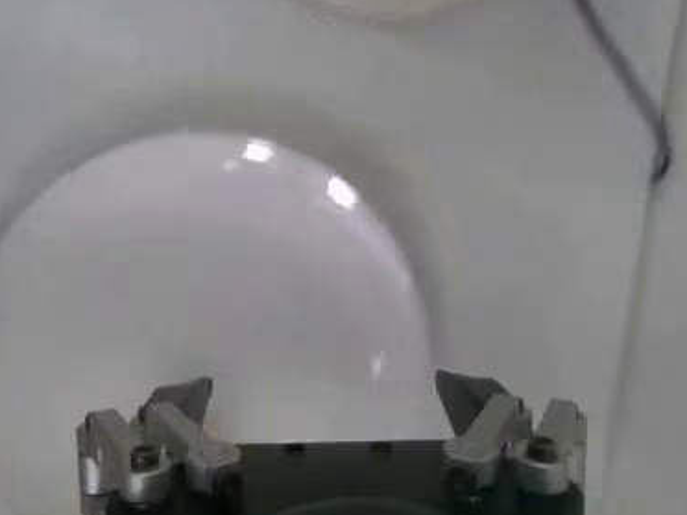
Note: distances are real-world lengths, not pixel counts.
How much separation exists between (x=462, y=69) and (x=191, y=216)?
0.249 meters

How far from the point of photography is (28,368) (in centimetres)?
39.1

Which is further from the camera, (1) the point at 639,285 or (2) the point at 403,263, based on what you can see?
(1) the point at 639,285

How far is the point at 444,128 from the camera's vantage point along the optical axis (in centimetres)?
49.0

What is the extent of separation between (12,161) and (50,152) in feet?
0.086

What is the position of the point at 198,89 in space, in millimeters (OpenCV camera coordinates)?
(-107, -123, 440)

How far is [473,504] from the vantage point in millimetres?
147

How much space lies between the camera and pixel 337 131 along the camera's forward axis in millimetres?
466

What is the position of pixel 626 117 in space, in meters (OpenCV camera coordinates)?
(0.243, -0.121, 0.535)

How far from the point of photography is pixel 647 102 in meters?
0.541

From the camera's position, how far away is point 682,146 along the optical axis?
0.548 meters

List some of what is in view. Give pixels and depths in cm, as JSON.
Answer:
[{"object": "plate", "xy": [176, 298], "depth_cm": 42.4}]

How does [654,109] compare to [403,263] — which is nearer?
[403,263]

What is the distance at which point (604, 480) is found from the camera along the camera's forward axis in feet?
1.664

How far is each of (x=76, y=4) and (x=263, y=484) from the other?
397mm

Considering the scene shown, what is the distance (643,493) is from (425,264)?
0.269m

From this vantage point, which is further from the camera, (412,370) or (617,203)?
(617,203)

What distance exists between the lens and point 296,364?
1.454 ft
